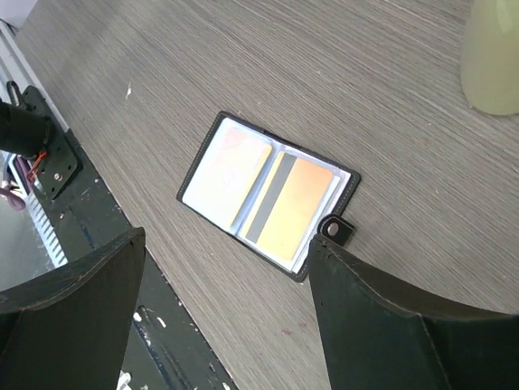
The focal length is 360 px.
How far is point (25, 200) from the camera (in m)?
0.507
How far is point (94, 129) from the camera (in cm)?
46.2
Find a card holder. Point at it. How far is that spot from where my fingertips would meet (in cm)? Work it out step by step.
Where the fingertips would meet: at (224, 238), depth ≈ 14.9 cm
Card holder: at (262, 187), depth ≈ 32.2 cm
Forward = object depth - fingertip depth = 32.2 - 14.9 = 17.3 cm
Right of the fingertips ≈ 3.1 cm
Down from the fingertips ≈ -2.6 cm
Total distance = √(forward² + right² + down²) = √(17.3² + 3.1² + (-2.6)²) = 17.8 cm
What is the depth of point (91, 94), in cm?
47.7
